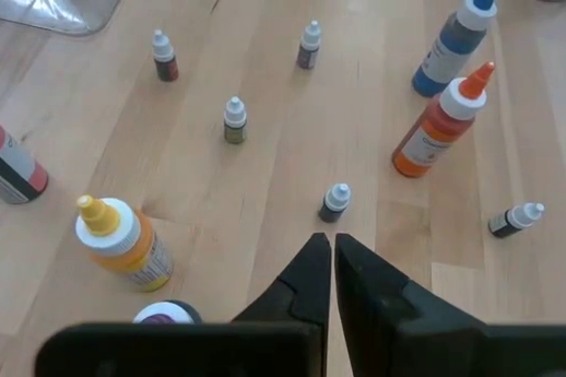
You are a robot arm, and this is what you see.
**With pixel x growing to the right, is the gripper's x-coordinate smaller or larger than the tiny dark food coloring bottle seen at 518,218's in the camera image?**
smaller

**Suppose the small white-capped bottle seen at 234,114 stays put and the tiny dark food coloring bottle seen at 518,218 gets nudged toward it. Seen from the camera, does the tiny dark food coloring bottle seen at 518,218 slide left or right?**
left

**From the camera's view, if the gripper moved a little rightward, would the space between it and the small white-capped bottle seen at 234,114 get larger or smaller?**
larger

